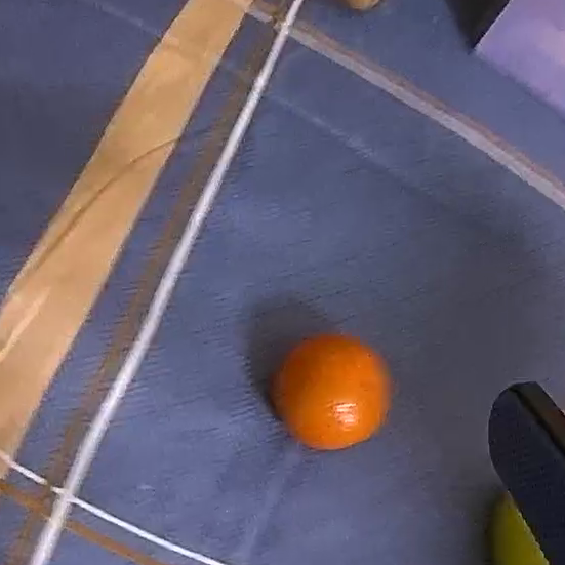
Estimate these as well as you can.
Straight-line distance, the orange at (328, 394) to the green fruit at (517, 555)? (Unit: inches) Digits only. 4.0
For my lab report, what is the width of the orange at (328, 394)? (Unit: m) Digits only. 0.037
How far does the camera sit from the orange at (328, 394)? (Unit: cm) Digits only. 18.5
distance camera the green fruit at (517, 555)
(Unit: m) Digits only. 0.184
